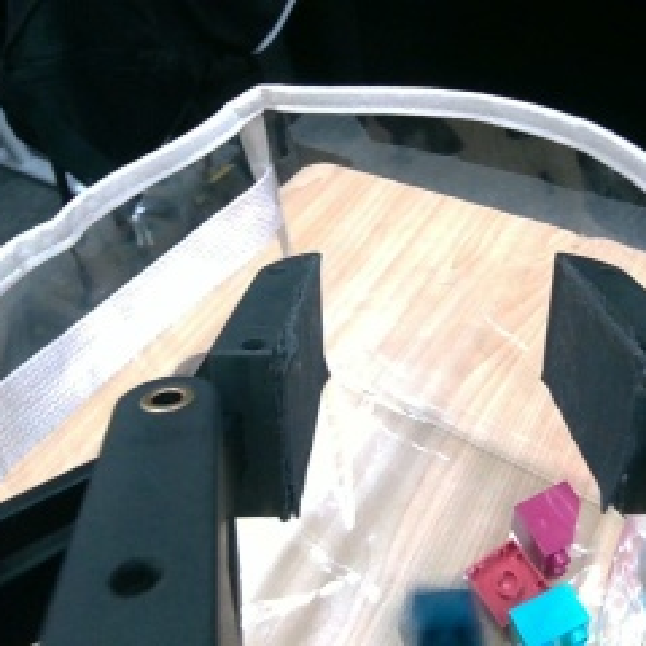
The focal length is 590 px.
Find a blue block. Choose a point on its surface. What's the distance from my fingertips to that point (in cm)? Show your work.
Where the fingertips would meet: at (429, 298), depth ≈ 10.8 cm
Blue block: at (547, 617), depth ≈ 26.1 cm
Ahead = object depth - fingertip depth = 26.1 - 10.8 = 15.3 cm
Right of the fingertips ≈ 6.0 cm
Down from the fingertips ≈ 13.6 cm
Total distance = sqrt(ahead^2 + right^2 + down^2) = sqrt(15.3^2 + 6.0^2 + 13.6^2) = 21.3 cm
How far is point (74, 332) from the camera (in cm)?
22.3
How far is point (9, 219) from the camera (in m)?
1.67
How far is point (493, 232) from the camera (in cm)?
48.4
